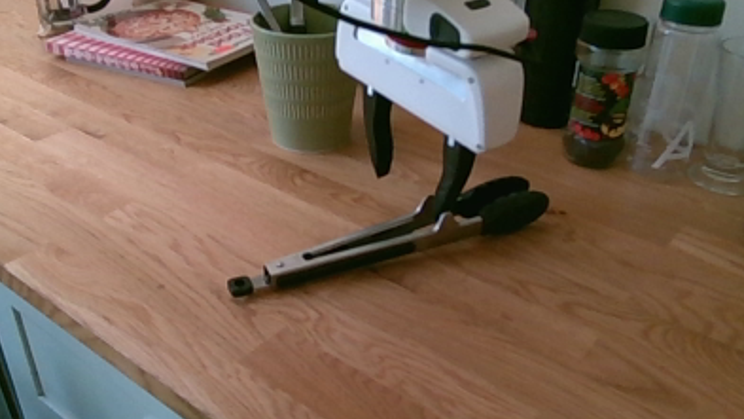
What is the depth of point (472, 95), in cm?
56.8
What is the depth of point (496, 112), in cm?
56.3
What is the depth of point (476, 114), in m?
0.57
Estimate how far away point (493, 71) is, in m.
0.55
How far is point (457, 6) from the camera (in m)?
0.55
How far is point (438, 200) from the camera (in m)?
0.66
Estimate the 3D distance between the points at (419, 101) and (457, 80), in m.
0.05
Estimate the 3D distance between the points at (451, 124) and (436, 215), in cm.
10.2
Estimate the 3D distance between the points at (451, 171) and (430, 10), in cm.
14.3
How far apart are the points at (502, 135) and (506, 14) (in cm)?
9.1
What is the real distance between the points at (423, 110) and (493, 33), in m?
0.10
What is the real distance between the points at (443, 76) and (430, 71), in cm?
1.6
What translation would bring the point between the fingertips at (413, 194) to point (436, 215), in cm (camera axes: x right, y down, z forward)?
1.7, 1.9, -3.8
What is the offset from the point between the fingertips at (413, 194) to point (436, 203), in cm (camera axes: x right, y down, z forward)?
1.6, 0.9, -4.3
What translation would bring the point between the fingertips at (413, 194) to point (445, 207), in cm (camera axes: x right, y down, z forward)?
2.5, 1.2, -4.5
